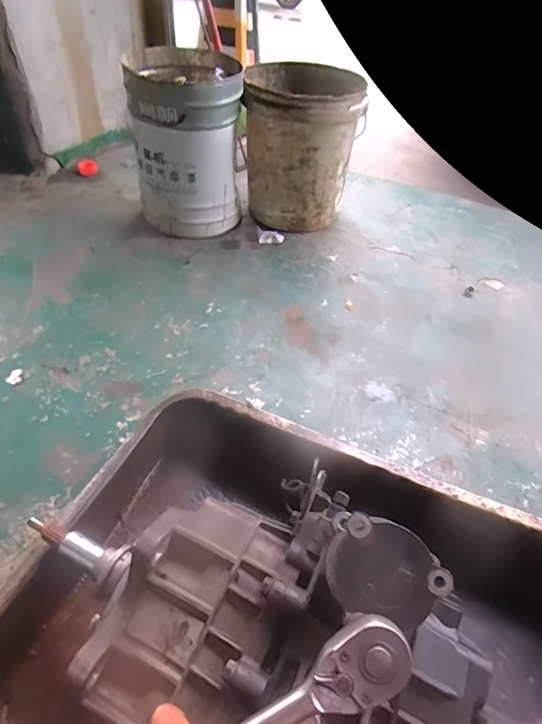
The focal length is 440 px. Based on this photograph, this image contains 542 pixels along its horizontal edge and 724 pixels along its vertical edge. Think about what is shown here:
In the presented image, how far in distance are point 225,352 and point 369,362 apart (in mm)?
270

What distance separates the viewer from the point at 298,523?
1.321ft

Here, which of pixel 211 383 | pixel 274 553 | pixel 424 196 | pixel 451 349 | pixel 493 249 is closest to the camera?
pixel 274 553

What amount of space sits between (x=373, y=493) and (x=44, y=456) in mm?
476

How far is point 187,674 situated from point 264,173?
0.983 m

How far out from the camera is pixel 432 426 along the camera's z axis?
73.9 centimetres

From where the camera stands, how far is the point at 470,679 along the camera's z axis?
34.9 centimetres

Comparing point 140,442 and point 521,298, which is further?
point 521,298

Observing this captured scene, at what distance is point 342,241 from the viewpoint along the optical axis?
111.1 cm

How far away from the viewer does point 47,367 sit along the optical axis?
78.3cm

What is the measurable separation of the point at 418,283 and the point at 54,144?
3.395 feet

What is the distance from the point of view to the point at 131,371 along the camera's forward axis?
78.1 centimetres

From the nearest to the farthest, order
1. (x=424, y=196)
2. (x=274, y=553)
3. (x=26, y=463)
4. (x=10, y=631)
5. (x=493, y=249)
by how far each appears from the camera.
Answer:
(x=274, y=553) → (x=10, y=631) → (x=26, y=463) → (x=493, y=249) → (x=424, y=196)

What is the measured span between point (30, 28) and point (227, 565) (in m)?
1.304

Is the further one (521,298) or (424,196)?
(424,196)

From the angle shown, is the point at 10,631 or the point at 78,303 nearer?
the point at 10,631

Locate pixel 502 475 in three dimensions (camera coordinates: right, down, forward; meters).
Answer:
(0.356, 0.175, 0.683)

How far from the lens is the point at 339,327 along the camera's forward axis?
2.947ft

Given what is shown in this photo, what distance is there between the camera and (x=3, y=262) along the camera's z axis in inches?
38.23

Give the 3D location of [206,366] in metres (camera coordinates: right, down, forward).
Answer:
(-0.116, 0.009, 0.800)

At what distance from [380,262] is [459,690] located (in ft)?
2.882

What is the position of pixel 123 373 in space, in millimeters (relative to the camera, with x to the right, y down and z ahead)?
(-258, 19, 776)

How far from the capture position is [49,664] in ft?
1.606
